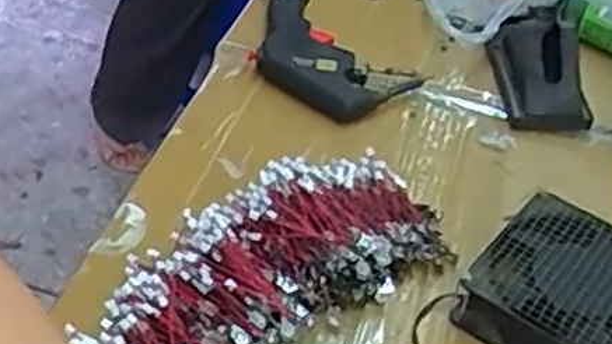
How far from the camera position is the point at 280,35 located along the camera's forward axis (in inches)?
31.56

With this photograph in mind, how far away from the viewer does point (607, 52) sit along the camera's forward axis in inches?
32.46

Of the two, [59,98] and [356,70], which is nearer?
[356,70]

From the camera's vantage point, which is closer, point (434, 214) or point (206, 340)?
point (206, 340)

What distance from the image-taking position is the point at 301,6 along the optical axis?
2.772 ft

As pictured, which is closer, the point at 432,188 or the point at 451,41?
the point at 432,188

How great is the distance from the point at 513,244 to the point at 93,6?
1.82m

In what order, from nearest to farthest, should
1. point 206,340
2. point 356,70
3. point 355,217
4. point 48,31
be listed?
point 206,340
point 355,217
point 356,70
point 48,31

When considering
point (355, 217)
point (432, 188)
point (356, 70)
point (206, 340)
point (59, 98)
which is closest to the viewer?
point (206, 340)

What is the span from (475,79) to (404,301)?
0.879 ft

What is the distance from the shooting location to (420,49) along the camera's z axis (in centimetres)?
85.2

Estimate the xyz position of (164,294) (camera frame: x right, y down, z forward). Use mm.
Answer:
(-89, 77, 551)

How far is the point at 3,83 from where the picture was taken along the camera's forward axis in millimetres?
2013

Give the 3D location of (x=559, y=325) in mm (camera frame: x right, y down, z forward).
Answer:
(153, 92, 539)

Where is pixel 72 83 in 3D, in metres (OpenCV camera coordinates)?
(-0.529, -0.201, 1.952)

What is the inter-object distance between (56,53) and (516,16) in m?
1.51

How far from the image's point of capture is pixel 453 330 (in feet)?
1.93

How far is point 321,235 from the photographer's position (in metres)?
0.58

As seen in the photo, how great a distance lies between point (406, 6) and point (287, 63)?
0.19 meters

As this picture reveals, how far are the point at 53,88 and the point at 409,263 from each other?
4.912 feet

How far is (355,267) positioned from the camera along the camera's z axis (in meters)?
0.57

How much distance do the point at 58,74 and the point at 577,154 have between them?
1.52 meters

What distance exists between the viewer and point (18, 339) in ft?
0.92
